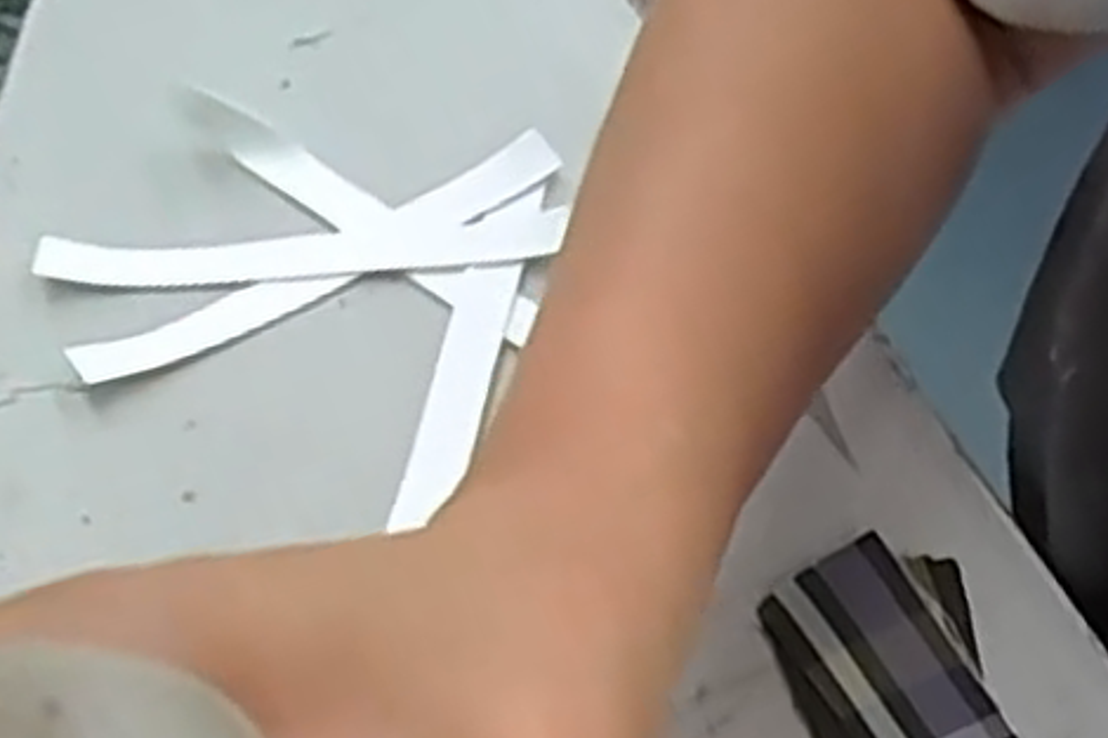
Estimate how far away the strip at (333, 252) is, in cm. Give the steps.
Edges: (32, 269), (561, 239)
Actual span ≈ 14.3 cm
Span in the image = sqrt((561 - 32)^2 + (269 - 239)^2) = 530 px
Focal length ≈ 1480 px
Distance = focal length * actual span / span in the image = 1480 * 14.3 / 530 = 39.9 cm
